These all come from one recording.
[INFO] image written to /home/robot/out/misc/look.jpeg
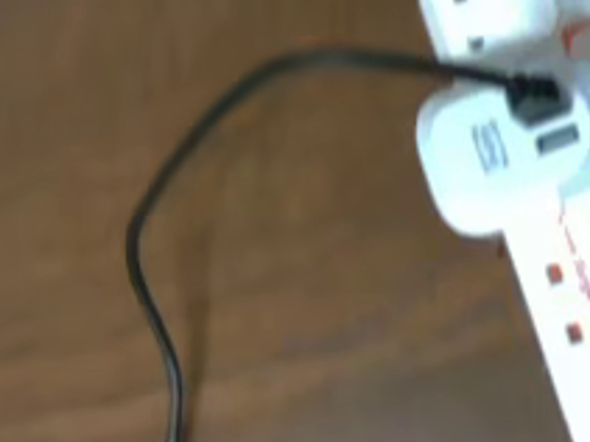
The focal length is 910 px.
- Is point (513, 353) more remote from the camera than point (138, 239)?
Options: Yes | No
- No
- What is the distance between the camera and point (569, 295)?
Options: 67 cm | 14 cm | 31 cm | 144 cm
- 31 cm
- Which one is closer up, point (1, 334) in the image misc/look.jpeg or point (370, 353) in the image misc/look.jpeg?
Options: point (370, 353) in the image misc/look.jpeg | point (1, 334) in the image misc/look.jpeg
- point (370, 353) in the image misc/look.jpeg
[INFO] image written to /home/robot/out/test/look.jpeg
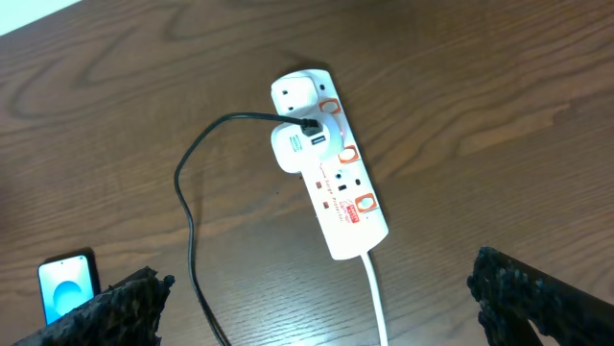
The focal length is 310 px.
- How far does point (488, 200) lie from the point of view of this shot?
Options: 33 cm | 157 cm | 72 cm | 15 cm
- 33 cm
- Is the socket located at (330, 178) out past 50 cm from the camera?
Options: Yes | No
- No
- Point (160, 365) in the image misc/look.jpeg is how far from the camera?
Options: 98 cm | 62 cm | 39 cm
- 39 cm
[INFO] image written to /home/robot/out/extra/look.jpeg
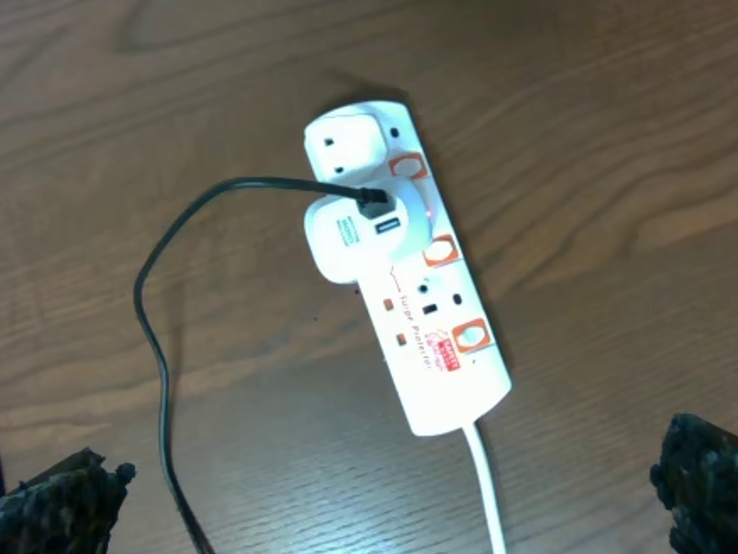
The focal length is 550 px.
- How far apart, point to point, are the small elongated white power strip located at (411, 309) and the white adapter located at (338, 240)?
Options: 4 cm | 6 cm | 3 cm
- 6 cm
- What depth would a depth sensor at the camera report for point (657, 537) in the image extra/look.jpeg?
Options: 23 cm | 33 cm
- 33 cm
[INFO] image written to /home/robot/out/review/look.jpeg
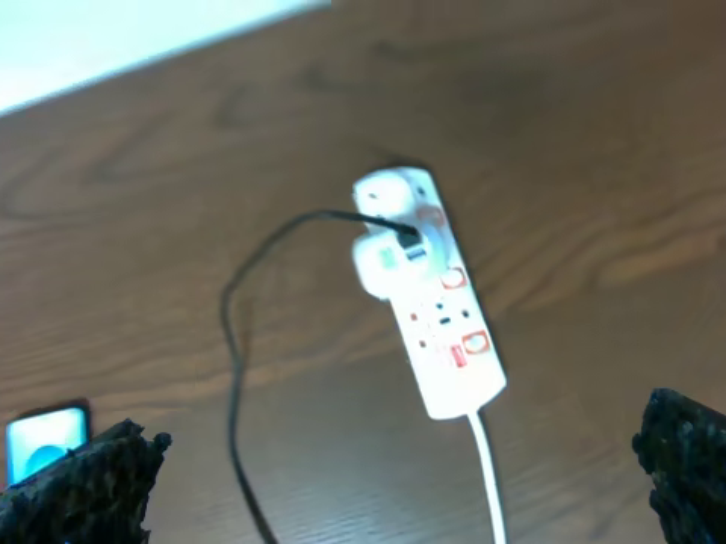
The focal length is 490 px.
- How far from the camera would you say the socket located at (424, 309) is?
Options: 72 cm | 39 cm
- 39 cm
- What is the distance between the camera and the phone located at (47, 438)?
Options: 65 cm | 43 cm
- 43 cm
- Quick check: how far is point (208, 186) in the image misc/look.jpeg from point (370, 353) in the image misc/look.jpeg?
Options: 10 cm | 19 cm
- 10 cm
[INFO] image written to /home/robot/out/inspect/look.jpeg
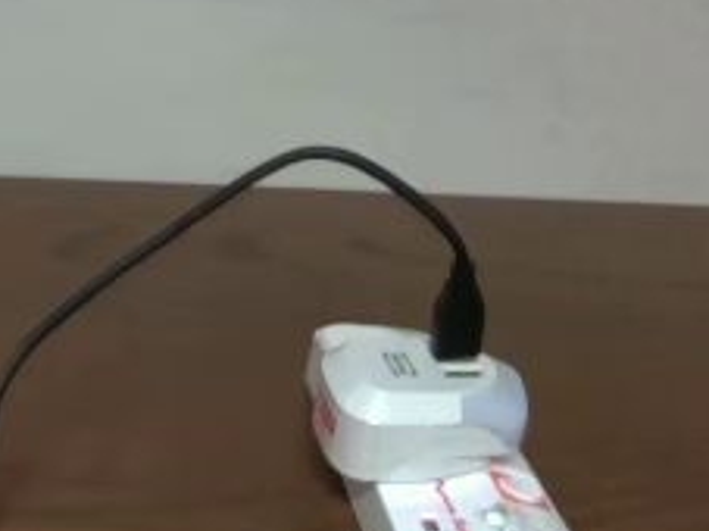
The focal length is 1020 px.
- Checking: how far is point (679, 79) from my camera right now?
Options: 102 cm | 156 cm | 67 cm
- 67 cm
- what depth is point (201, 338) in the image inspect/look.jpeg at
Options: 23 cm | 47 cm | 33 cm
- 47 cm
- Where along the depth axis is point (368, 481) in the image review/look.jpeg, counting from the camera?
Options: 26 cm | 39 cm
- 39 cm
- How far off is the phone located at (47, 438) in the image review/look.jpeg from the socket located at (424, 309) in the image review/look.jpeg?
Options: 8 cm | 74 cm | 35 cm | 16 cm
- 35 cm
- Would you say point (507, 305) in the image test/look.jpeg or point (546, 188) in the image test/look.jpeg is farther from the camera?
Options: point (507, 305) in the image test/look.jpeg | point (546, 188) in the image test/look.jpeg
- point (546, 188) in the image test/look.jpeg
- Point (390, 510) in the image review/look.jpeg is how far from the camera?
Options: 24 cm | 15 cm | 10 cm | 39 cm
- 39 cm
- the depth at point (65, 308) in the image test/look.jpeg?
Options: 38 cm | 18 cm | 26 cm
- 38 cm
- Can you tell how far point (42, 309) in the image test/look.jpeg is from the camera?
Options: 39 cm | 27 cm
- 39 cm
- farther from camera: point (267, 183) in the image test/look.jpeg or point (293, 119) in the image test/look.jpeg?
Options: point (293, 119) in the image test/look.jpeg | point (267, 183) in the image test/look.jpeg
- point (267, 183) in the image test/look.jpeg
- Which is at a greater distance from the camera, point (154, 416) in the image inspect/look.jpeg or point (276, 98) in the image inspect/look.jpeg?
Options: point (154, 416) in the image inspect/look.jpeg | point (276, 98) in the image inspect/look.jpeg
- point (276, 98) in the image inspect/look.jpeg
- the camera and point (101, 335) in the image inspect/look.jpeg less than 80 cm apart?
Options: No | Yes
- Yes
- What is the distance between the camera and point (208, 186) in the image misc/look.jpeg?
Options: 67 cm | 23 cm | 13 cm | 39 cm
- 39 cm
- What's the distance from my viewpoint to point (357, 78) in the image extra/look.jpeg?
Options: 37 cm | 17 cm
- 37 cm
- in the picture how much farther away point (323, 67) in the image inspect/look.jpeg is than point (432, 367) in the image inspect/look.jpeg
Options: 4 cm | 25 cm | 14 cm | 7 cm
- 25 cm
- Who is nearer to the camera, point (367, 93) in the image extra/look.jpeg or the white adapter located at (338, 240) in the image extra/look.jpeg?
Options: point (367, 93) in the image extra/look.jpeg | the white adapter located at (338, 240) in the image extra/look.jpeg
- the white adapter located at (338, 240) in the image extra/look.jpeg
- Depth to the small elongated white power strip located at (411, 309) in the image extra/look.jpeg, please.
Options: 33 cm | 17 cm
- 33 cm
